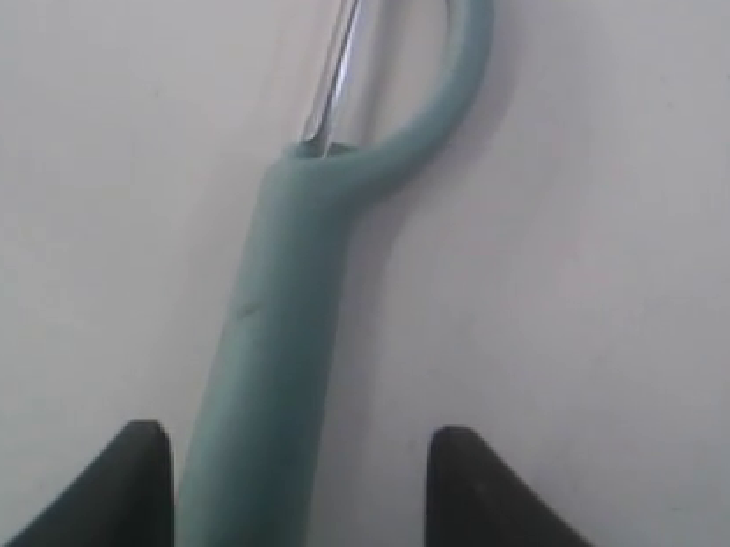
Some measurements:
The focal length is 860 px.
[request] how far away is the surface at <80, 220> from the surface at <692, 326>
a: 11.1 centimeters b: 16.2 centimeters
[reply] a
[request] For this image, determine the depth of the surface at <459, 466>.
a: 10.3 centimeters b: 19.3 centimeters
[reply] a
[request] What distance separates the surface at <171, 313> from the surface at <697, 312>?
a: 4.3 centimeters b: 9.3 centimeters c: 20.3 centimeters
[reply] b
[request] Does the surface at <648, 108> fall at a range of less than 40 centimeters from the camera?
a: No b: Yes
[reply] b
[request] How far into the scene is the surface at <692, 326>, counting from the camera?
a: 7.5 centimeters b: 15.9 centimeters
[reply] b
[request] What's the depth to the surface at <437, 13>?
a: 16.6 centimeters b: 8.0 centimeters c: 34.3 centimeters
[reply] a
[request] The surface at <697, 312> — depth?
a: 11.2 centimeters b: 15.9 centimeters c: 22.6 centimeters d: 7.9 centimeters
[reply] b
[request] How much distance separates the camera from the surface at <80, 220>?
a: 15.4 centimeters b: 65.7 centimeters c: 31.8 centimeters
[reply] a
